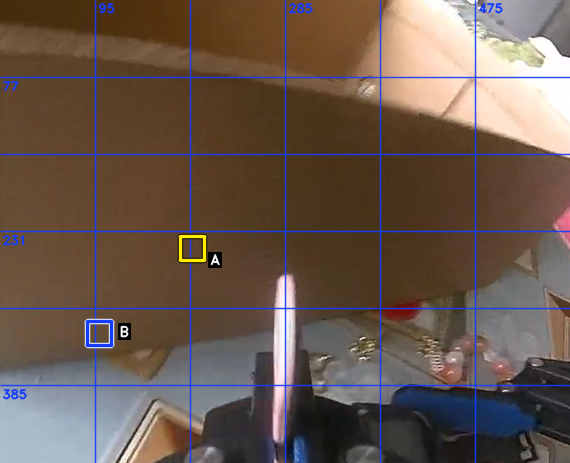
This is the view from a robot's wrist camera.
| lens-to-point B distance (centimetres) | 14 |
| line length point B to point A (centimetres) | 5 |
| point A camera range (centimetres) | 12 |
